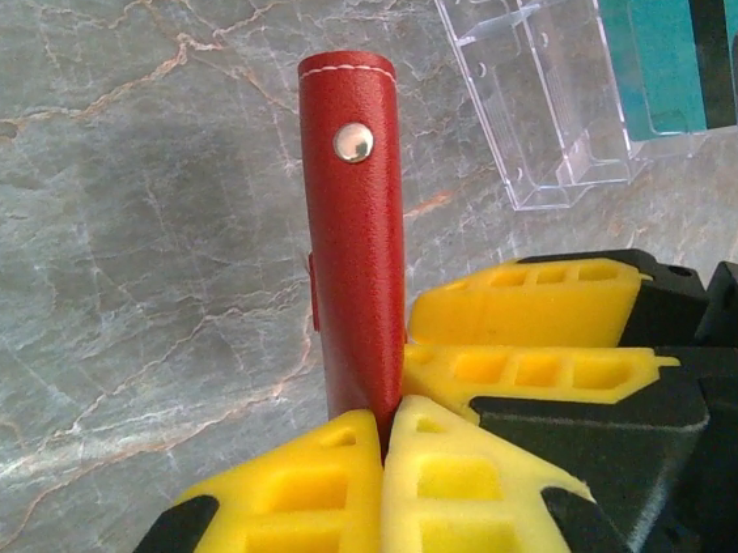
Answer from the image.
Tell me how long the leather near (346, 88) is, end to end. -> approximately 6.0 centimetres
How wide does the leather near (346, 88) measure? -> approximately 1.6 centimetres
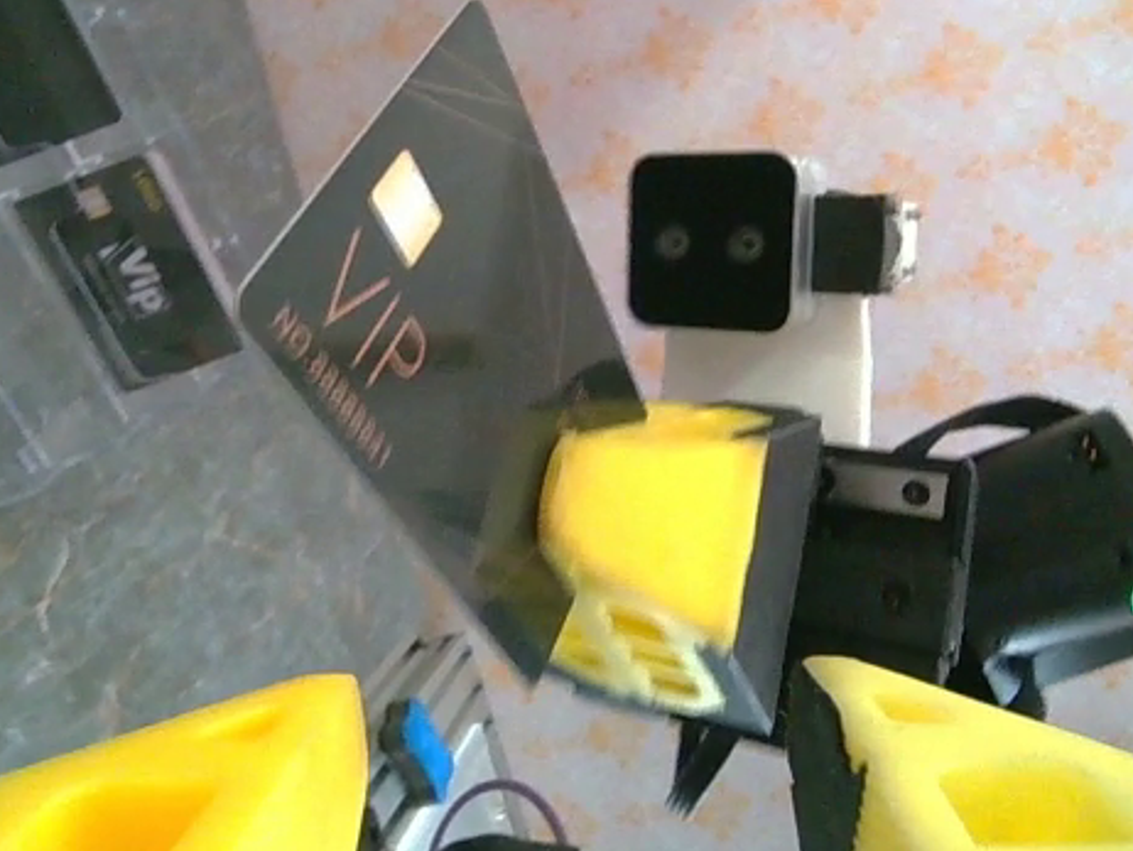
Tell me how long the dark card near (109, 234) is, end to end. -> approximately 8.3 centimetres
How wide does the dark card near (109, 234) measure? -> approximately 5.0 centimetres
